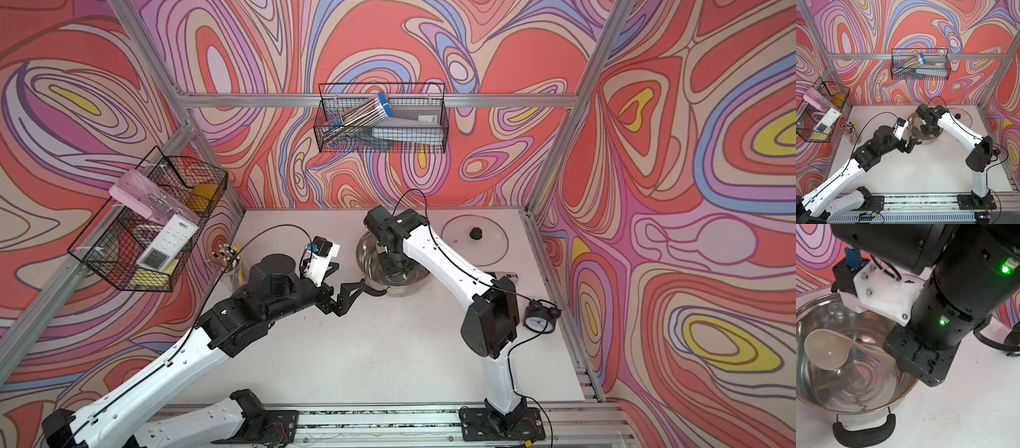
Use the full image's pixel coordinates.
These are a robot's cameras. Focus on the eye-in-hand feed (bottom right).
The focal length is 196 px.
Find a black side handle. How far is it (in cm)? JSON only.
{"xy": [863, 437], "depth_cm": 25.5}
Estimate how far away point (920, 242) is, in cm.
10.5
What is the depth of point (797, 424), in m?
0.365
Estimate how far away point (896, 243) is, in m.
0.107
